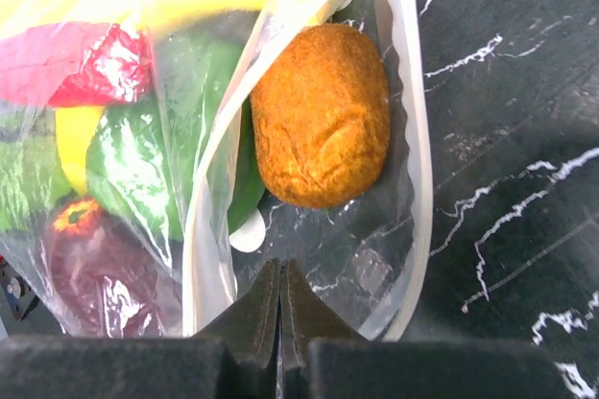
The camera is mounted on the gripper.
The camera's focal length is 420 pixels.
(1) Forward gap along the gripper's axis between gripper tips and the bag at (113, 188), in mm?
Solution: Close to 33mm.
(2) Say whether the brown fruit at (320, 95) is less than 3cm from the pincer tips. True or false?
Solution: false
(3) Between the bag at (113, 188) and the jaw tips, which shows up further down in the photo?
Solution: The jaw tips are further down in the photo.
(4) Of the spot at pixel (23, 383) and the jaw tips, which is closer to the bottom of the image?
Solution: The spot at pixel (23, 383) is closer to the bottom edge than the jaw tips.
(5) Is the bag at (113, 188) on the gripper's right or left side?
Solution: Hmm, left.
